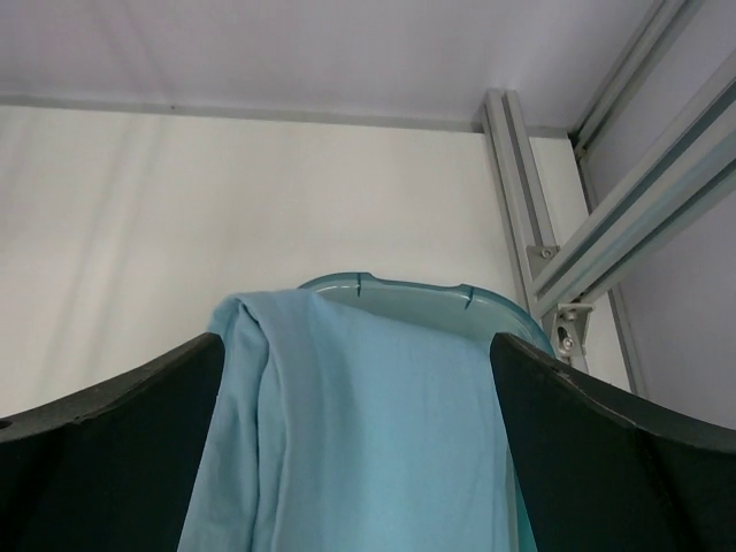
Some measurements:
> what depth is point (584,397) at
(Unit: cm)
Approx. 9.0 centimetres
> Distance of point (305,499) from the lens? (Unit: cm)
Approx. 28.6 centimetres
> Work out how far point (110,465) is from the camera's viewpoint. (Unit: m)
Approx. 0.083 metres
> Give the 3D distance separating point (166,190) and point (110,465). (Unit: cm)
Approx. 50.4 centimetres
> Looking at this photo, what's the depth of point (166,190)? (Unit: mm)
Approx. 528 millimetres
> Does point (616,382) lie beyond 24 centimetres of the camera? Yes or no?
Yes
